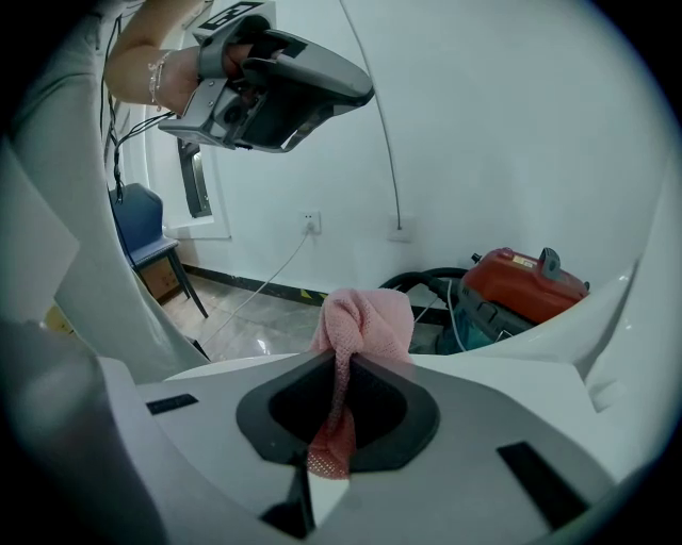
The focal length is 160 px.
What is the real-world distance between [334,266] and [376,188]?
354mm

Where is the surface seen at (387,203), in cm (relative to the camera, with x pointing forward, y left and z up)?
(51.8, -15.7, 23.6)

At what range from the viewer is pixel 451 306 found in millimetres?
387

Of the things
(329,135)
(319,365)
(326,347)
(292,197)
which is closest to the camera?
(319,365)

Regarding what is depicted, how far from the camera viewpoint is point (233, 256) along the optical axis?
860mm

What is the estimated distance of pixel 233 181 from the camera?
0.641 m

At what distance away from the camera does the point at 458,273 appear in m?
0.527

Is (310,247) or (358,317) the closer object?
(358,317)

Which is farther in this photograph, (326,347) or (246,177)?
(246,177)

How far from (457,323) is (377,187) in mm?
475

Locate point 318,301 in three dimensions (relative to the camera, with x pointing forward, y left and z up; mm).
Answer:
(790, 117, -147)

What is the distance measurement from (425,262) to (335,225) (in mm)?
375

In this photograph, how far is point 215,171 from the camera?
24.64 inches

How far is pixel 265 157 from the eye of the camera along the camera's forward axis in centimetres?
55.1

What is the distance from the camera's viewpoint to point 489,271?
277 millimetres

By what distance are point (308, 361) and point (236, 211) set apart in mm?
898

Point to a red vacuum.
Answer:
(528,284)

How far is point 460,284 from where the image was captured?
35.9 centimetres
